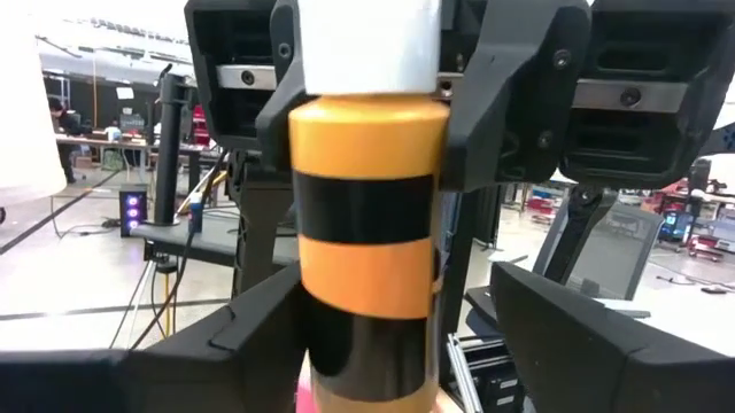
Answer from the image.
Depth to the point at (x=629, y=260), please. Measure in centimetres. Just the number.
141.3

Depth to the point at (x=12, y=180), please. Measure in centimetres. Just the number.
27.5

Depth to the point at (x=616, y=96), please. Measure in centimetres. Just the number.
12.3

Depth to the point at (x=629, y=216), please. Measure in centimetres. Just the number.
146.9

